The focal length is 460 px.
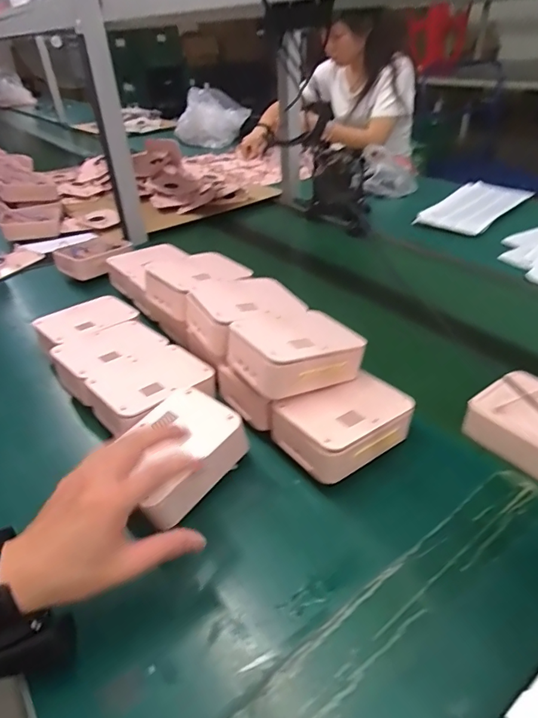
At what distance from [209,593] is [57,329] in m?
0.429

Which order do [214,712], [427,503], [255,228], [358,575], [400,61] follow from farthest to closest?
[400,61]
[255,228]
[427,503]
[358,575]
[214,712]

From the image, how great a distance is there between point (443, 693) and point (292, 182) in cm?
112.4

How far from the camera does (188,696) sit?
33.8cm

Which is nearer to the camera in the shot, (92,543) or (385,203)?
(92,543)

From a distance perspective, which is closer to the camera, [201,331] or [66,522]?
[66,522]

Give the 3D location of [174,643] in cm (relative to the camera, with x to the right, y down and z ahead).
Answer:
(-7.5, 22.6, 36.8)

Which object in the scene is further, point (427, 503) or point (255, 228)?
point (255, 228)

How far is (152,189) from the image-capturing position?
1.223 meters

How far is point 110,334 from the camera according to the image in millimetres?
647

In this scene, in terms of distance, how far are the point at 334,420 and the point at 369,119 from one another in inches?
52.87

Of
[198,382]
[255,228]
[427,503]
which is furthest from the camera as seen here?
[255,228]

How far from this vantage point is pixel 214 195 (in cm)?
116.0

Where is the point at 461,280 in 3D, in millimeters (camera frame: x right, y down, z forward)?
(362, -146, 870)

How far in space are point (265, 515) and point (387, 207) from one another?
0.987 metres

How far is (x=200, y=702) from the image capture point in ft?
1.094

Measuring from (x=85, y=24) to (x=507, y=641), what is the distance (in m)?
1.000

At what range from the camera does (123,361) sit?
1.903ft

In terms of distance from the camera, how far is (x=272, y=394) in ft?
1.543

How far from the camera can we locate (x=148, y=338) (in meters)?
0.628

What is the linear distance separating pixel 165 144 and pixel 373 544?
4.366ft

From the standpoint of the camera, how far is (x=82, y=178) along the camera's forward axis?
53.80 inches

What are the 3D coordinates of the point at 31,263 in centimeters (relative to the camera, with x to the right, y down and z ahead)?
(-49.7, -20.0, 97.2)
